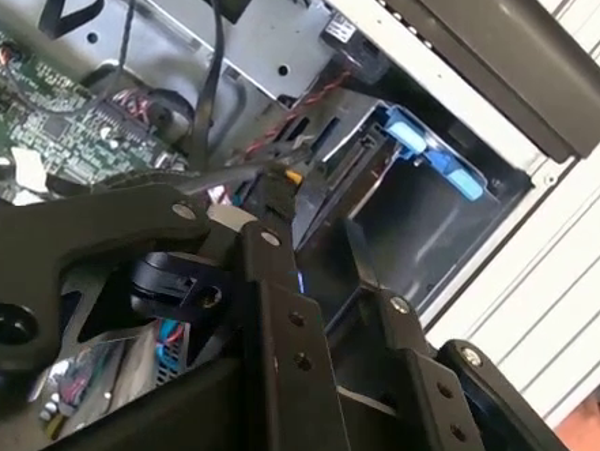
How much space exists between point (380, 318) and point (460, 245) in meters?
0.12

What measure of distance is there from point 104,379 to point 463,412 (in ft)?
0.92

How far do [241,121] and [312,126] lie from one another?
85 millimetres

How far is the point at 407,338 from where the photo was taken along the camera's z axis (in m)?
0.12

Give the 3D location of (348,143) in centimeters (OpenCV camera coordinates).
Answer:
(1.9, -3.2, 21.2)

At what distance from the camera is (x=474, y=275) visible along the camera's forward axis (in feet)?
0.71

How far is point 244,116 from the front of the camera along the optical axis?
0.34m

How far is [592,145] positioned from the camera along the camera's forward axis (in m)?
0.20

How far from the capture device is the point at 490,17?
184 mm

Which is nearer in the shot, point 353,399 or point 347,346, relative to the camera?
point 353,399

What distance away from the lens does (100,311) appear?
4.09 inches

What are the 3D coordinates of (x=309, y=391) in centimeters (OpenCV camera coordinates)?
(0.1, 2.4, 7.7)

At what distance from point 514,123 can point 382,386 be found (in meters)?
0.13

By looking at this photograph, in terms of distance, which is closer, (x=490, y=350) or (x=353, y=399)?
(x=353, y=399)

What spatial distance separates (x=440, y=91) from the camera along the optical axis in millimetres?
189

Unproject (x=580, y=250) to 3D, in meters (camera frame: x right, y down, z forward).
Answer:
(0.216, 0.019, 0.418)

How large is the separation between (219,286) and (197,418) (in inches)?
1.64

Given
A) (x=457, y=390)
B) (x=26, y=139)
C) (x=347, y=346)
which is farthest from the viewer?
(x=26, y=139)

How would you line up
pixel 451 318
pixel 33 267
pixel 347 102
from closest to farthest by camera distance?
pixel 33 267
pixel 347 102
pixel 451 318

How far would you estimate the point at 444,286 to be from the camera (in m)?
0.22

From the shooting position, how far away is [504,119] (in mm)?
196

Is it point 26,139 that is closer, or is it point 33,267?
point 33,267

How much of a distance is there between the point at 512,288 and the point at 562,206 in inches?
2.82
